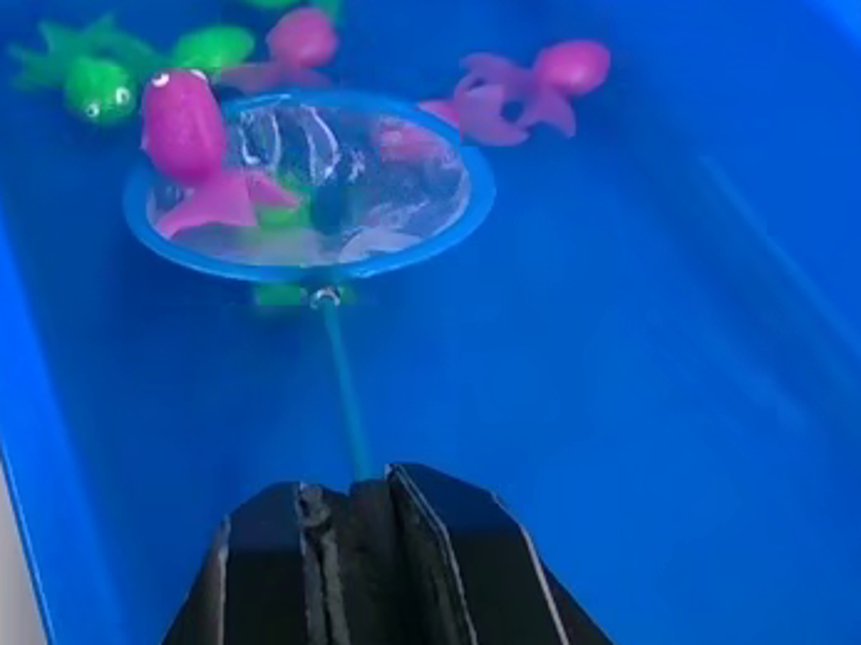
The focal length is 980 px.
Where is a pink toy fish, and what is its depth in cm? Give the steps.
Pixel: (187, 137)
Endpoints: (142, 100), (233, 224)
Apparent span = sqrt((233 - 142)**2 + (224 - 100)**2) = 154 px
Real span ~ 3.4 cm
Distance = focal length * real span / apparent span = 980 * 3.4 / 154 = 21.6 cm
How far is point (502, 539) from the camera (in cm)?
7.3
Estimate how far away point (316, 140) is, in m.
0.21
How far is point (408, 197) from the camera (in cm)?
20.5
